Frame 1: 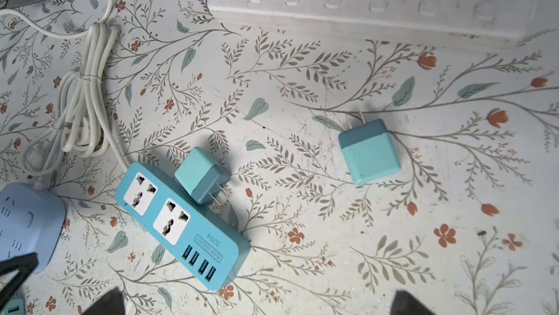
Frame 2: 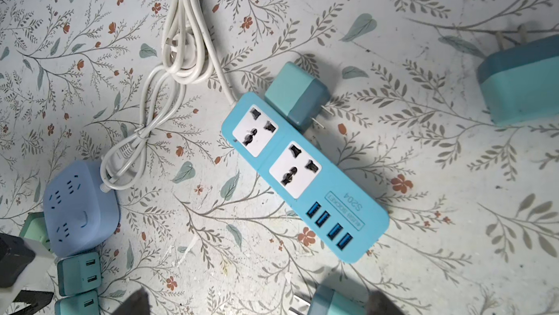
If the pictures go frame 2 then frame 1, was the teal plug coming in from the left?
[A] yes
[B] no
[A] yes
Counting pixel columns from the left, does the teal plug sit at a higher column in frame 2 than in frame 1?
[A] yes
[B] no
[B] no
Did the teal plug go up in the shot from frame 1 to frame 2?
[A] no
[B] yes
[A] no
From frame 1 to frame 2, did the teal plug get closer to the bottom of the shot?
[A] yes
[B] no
[A] yes
